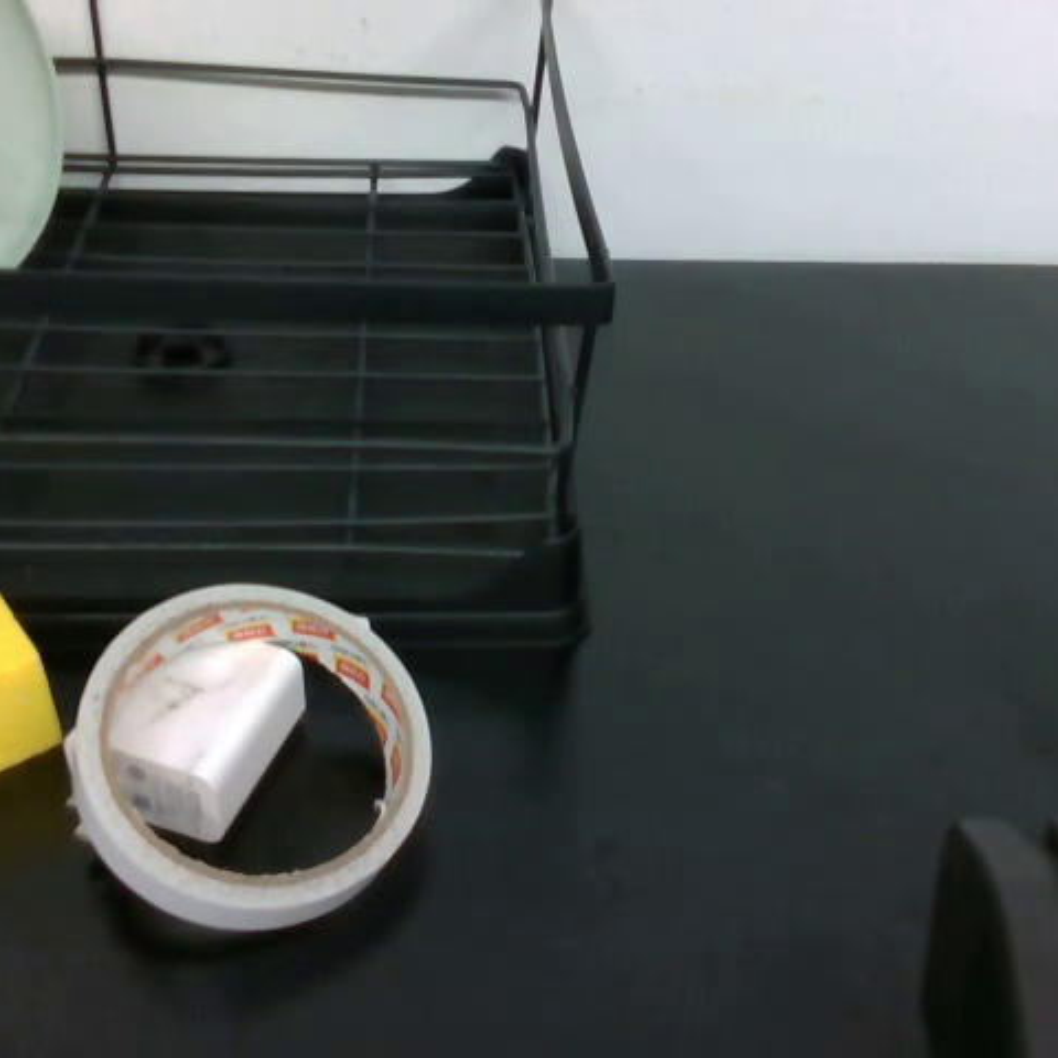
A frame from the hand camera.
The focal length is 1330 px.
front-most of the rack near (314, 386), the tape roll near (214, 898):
the tape roll
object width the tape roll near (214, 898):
3.9 inches
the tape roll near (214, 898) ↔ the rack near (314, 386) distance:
10.1 inches
